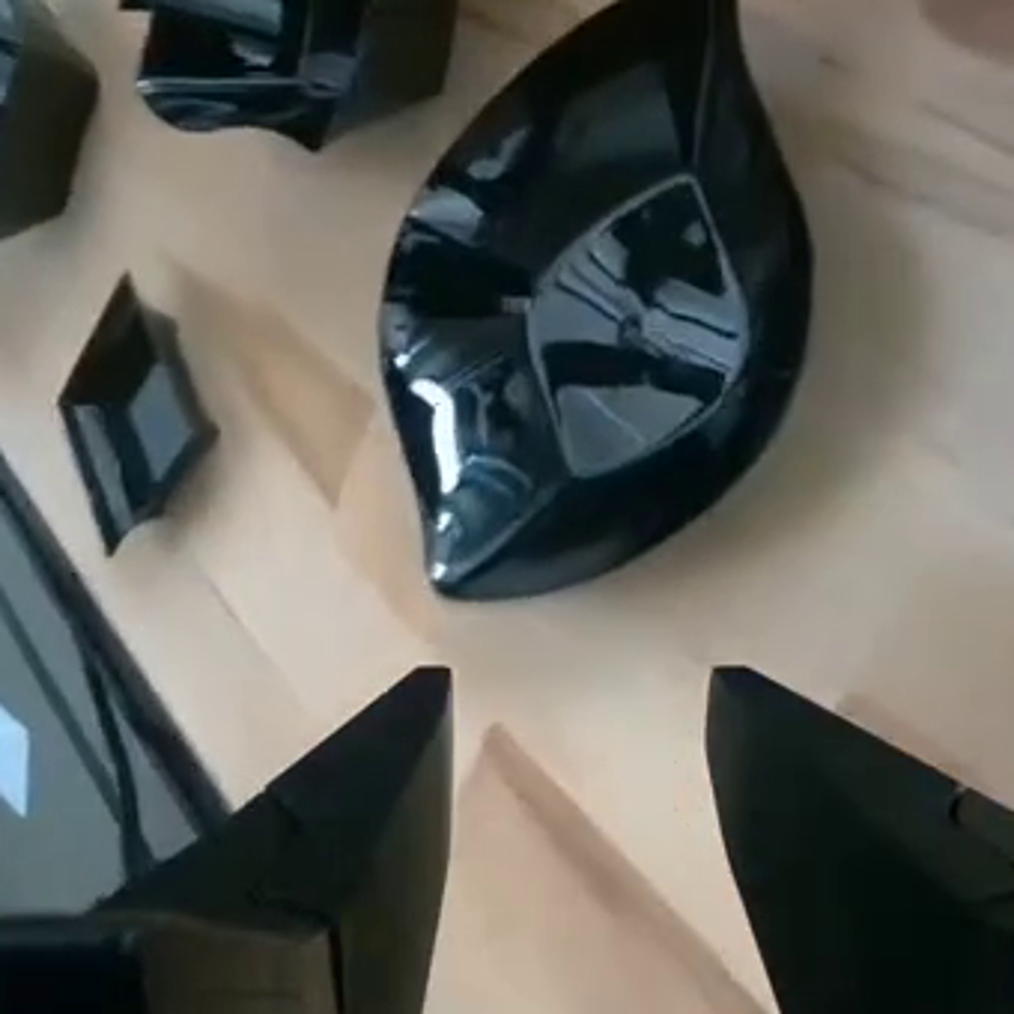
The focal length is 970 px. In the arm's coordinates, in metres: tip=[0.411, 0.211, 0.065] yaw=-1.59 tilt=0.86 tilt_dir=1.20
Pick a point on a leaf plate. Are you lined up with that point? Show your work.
Leaf plate: pixel (589, 299)
Spot straight below the gripper: (870, 629)
Offset right in the image ≈ -0.029 m
Offset up in the image ≈ 0.050 m
Image right, in the arm's axes = (cos(yaw), sin(yaw)) = (cos(-1.59), sin(-1.59)) = (-0.019, -1.000)
Image up, in the arm's axes = (-sin(yaw), cos(yaw)) = (1.000, -0.019)
Move = offset right × image right + offset up × image up = -0.029 × (-0.019, -1.000) + 0.050 × (1.000, -0.019) = (0.051, 0.028) m
New position = tip + move = (0.411, 0.211) + (0.051, 0.028) = (0.462, 0.239) m
Distance to move = √(0.051² + 0.028²) = 0.058 m
Lined up (within 0.02 m)? 0.058 ≥ 0.02, so no
